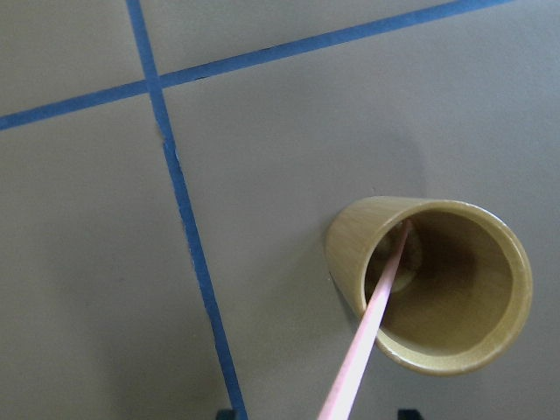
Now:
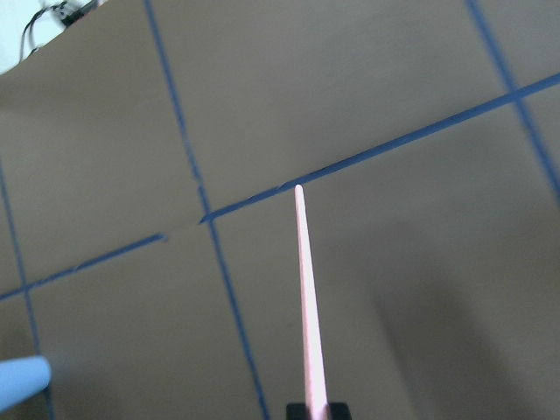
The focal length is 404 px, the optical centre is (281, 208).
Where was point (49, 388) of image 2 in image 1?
out of view
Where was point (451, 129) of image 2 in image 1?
[123, 112]
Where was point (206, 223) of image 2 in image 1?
out of view
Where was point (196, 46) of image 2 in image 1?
out of view
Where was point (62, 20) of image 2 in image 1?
out of view
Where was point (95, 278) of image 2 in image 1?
out of view
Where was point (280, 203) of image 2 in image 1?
out of view
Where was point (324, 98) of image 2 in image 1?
out of view
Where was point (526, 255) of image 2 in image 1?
[195, 303]
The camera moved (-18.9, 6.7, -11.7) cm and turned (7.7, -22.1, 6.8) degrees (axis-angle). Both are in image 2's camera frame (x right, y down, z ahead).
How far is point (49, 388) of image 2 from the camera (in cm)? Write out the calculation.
Match in image 1: out of view, so can't triangulate
Depth ≈ 63.2 cm
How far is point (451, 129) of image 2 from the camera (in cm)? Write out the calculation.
Match in image 1: (123, 112)
Lens distortion: small
With the camera's turn undone = (123, 112) rotated by (-7.7, 22.1, -6.8) degrees = (281, 182)
Shift in x = 281 - 451 = -170 px
Pixels from centre = 281 - 281 = 0 px
Depth = (focal length · move right - pixels from centre · move ahead) / shift = (404 · (-18.9) - 0 · (-11.7)) / (-170) = (-7635.6 - 0) / (-170) = -7635.6 / (-170) = 44.9 cm
